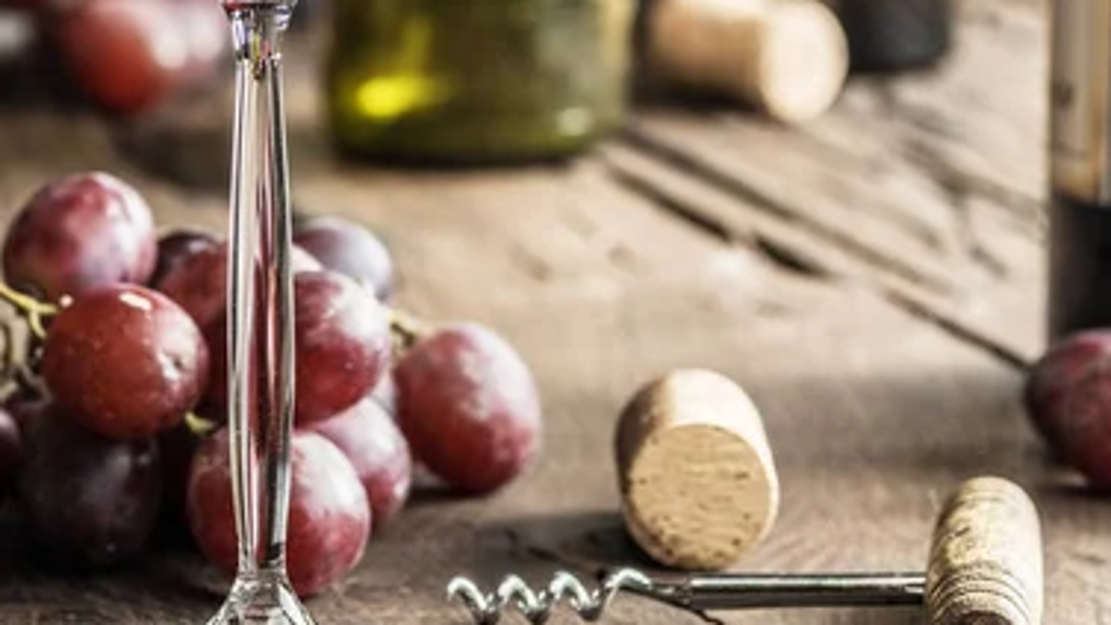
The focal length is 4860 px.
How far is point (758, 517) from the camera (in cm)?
71.1
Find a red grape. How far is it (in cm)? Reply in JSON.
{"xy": [310, 511], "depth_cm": 68.9}
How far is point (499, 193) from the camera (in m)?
0.952
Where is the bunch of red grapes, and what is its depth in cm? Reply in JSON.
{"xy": [163, 399], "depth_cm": 69.6}
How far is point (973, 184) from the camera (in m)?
0.951
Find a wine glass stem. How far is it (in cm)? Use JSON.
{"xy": [260, 331], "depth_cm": 65.4}
